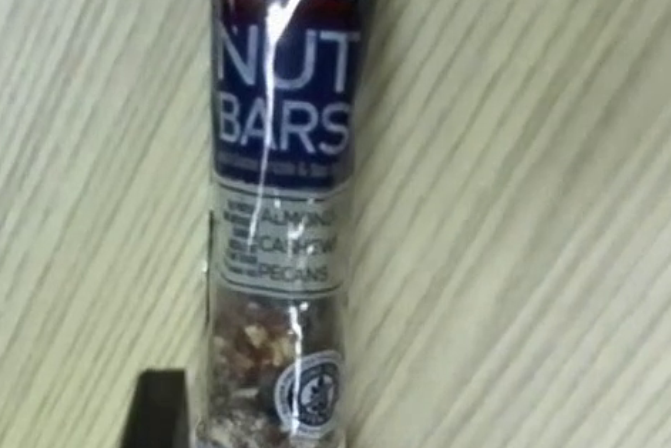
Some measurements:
How wide does the white label at (279, 258) measure? Use cm. Answer in JSON.
=> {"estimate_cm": 2.7}
Looking at this photo, what's the depth of the white label at (279, 258)? Use cm. Answer in JSON.
=> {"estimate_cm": 22.4}
